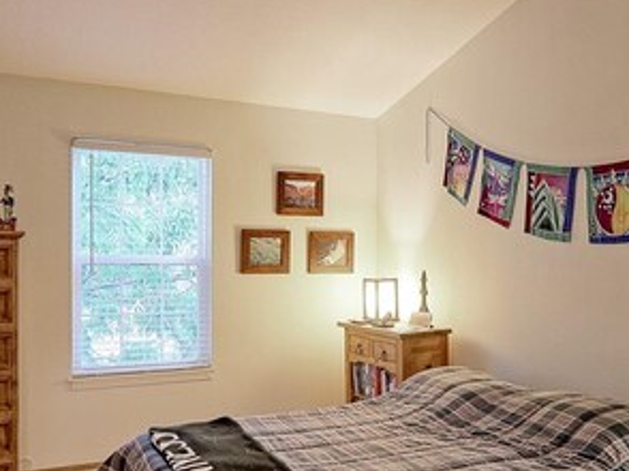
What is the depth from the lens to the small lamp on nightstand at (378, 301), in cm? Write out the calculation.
Edge pixels: (380, 277), (380, 325)
Actual size parallel to the image plane ≈ 31.6 cm
Apparent size = 325 - 277 = 48 px
Focal length ≈ 660 px
Depth = focal length · actual size / apparent size = 660 · 31.6 / 48 = 434.5 cm
